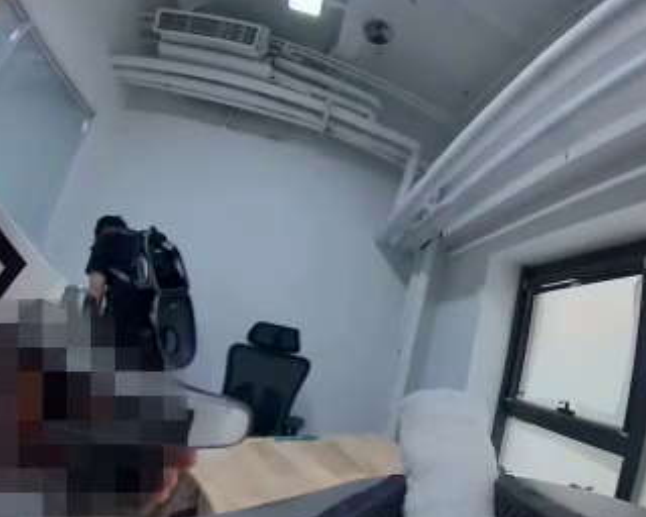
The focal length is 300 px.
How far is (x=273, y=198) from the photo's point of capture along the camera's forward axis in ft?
9.160

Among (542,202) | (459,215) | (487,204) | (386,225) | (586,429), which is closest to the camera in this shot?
(586,429)

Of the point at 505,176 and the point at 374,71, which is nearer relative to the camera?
the point at 505,176

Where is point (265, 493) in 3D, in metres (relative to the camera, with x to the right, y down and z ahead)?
(-0.165, 0.488, 0.572)

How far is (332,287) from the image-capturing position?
2.633 m

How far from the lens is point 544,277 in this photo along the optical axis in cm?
143.0

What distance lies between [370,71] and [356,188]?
104.4cm

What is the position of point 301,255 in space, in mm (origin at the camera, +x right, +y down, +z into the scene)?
(-177, -26, 2685)

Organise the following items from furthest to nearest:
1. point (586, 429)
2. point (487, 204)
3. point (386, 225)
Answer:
point (386, 225) > point (487, 204) > point (586, 429)

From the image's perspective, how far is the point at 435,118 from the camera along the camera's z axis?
8.354ft

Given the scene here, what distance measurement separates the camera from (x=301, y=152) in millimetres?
2910

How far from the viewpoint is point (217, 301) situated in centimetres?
256.7

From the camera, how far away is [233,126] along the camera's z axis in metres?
2.946

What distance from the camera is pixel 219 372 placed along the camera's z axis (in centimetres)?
243.3

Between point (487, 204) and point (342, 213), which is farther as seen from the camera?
point (342, 213)

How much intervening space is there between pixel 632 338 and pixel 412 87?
262.9 cm

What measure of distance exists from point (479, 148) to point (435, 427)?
130.8 cm

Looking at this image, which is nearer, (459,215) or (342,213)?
(459,215)

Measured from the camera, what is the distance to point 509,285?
1605 millimetres

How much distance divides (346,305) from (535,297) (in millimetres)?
1543

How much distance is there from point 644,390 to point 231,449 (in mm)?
1402

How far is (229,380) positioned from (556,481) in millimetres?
1900

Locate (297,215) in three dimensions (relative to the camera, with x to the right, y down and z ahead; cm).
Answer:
(-21.7, -36.7, 276.4)
